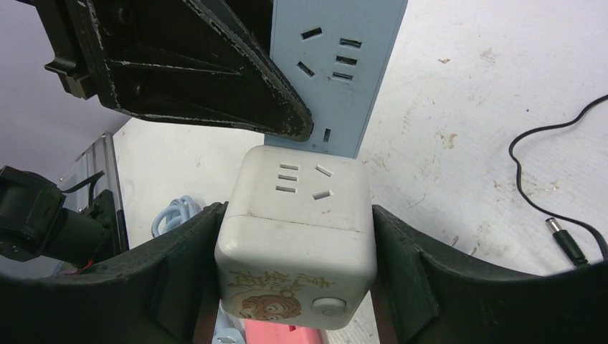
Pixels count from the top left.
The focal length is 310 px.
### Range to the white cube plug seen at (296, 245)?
Close to 10.4 cm.

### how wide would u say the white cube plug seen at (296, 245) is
I'd say 5.4 cm.

